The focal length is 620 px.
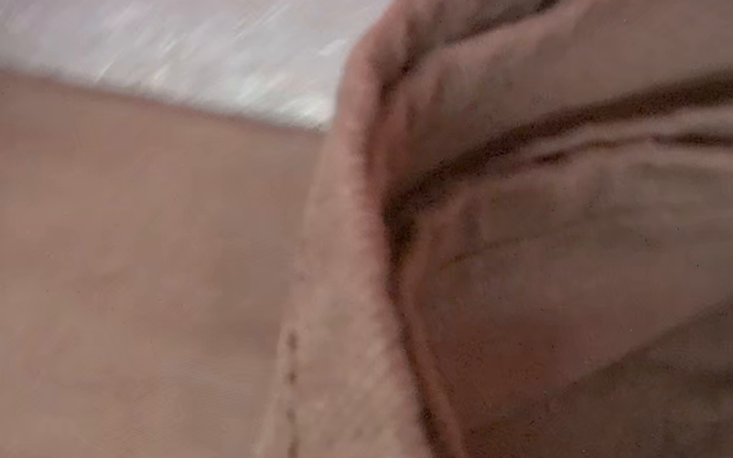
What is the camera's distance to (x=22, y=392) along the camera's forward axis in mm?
224

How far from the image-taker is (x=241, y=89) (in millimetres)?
270

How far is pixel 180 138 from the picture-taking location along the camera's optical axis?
0.865 ft

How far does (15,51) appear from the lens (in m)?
0.29

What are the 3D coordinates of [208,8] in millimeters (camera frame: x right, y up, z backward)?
(-76, 96, -287)

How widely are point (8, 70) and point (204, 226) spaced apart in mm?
143

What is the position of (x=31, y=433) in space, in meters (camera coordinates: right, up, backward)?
(-0.130, -0.075, -0.217)

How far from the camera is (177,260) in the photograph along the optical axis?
24.3 centimetres

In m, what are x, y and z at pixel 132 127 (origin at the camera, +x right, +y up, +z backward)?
(-0.107, 0.043, -0.269)

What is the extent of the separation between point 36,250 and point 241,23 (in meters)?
0.13

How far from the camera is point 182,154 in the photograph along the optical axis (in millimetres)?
261

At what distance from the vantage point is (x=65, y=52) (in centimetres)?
29.0

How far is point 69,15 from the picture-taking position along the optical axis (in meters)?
0.30

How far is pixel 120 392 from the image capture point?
0.22 meters

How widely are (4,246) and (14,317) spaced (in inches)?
1.35
